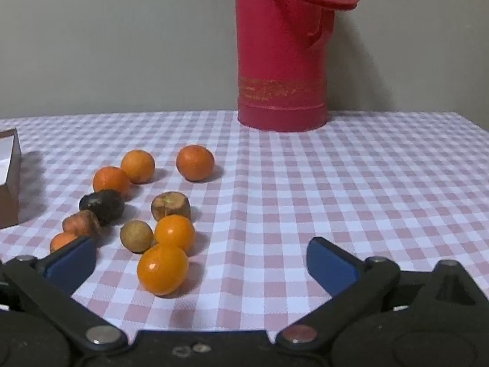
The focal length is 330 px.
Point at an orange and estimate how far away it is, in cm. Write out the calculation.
Pixel: (162, 269)
Edge pixels: (137, 265), (187, 275)
Size in pixels = sqrt((187 - 137)^2 + (275 - 265)^2) = 51 px
Real size ≈ 3.4 cm
Distance from the camera = focal length * real size / size in pixels = 330 * 3.4 / 51 = 22.0 cm
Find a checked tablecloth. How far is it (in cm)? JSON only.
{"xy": [366, 179], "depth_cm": 34.5}
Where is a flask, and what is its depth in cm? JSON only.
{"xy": [279, 36], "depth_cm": 44.8}
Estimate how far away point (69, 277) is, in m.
0.103
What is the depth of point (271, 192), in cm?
33.7
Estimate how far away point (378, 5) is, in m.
0.525
